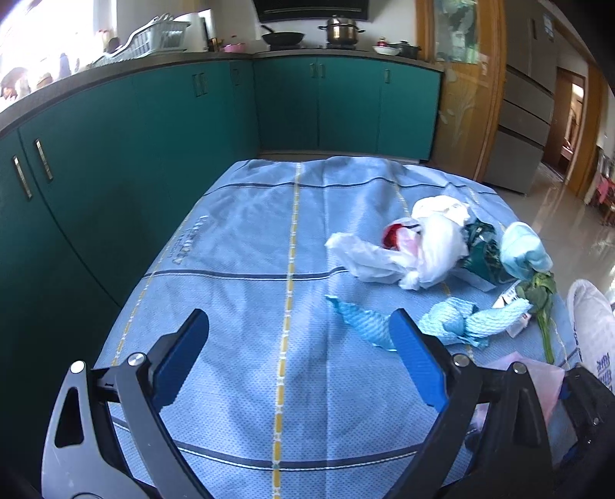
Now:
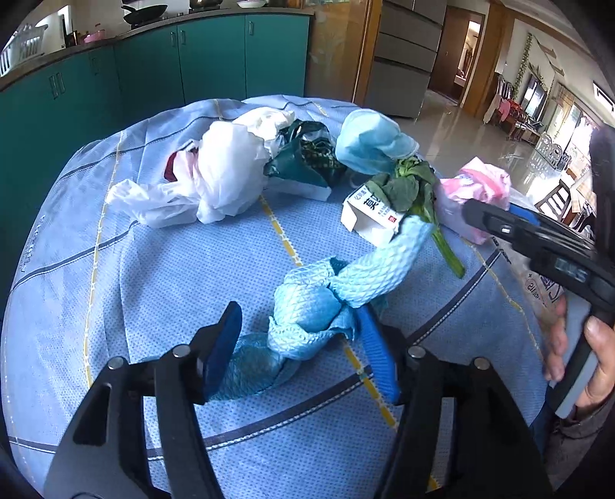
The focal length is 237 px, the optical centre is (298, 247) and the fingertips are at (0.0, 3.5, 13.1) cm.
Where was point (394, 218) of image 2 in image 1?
[525, 316]
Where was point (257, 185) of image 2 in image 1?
[449, 271]
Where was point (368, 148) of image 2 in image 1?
[524, 260]
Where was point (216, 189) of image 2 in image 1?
[432, 270]
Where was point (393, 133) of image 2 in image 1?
[542, 253]
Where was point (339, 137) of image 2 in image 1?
[503, 243]
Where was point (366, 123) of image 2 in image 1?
[532, 244]
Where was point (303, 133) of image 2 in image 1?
[481, 233]
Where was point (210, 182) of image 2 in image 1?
[430, 265]
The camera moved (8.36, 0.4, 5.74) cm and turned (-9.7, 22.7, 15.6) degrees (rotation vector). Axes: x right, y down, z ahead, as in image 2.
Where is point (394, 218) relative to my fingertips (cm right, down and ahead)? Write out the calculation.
Match in image 1: (525, 316)
Lens distortion: too large to triangulate
Depth by eye: about 15.3 cm
Right of the camera: about 6.6 cm
Down from the camera: about -2.0 cm
Offset = (right, down, depth) - fingertips = (6.6, -2.0, 15.3) - (0.0, 3.5, 13.1) = (6.6, -5.5, 2.2) cm
Between the fingers? no
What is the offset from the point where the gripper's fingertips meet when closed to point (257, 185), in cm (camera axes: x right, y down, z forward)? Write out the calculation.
Match in image 1: (449, 271)
Lens distortion: too large to triangulate
Depth by eye: about 15.8 cm
Right of the camera: about -2.8 cm
Down from the camera: about -4.3 cm
Offset = (right, down, depth) - fingertips = (-2.8, -4.3, 15.8) - (0.0, 3.5, 13.1) = (-2.8, -7.8, 2.7) cm
Between the fingers? no
